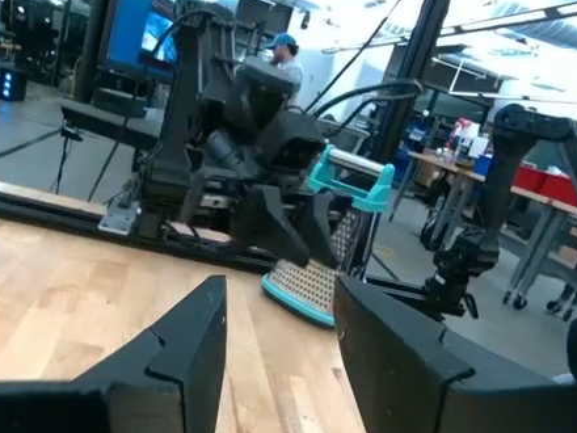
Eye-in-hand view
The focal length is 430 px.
Query: Tell me how far into the scene point 388,167 sits, measured from the camera.
Result: Approx. 0.63 m
Query: Kindly provide the distance between point 388,167 and point 297,263.
Result: Approx. 0.33 m
Query: Compute the depth of point 365,20 in camera coordinates.
Result: Approx. 5.33 m
